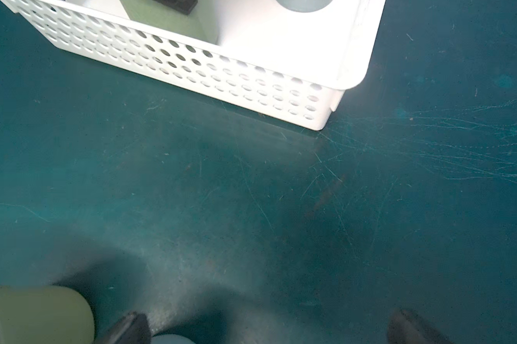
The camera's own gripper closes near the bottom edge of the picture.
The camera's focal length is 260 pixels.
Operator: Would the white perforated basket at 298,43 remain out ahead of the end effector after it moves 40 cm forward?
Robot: No.
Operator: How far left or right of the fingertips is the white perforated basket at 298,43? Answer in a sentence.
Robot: For the fingers to line up with the white perforated basket at 298,43, the hand should shift 3.8 cm to the right.
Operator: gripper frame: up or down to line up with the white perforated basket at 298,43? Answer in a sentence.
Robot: To aim directly at the white perforated basket at 298,43, the end effector must shift, in its own frame, up.
